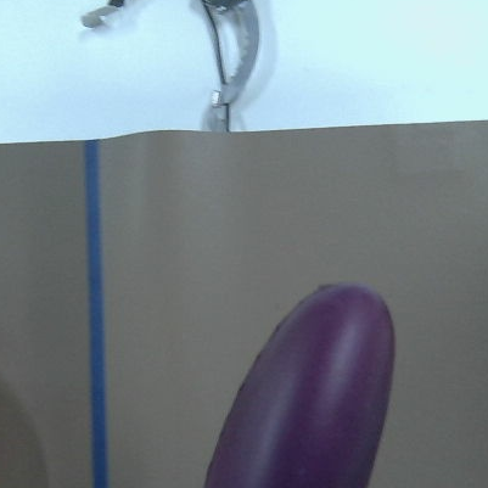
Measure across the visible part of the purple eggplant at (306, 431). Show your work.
True size: about 3.6 cm
Opposite edges: (229, 412), (376, 450)
Size in the image = sqrt((376 - 229)^2 + (450 - 412)^2) = 152 px
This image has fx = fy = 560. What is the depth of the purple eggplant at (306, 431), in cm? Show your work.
Distance = focal length * true size / size in the image = 560 * 3.6 / 152 = 13.3 cm
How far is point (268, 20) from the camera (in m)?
0.480
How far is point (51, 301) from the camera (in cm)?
37.9
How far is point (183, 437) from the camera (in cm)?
36.3
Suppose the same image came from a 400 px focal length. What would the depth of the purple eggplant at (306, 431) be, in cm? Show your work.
Distance = focal length * true size / size in the image = 400 * 3.6 / 152 = 9.5 cm
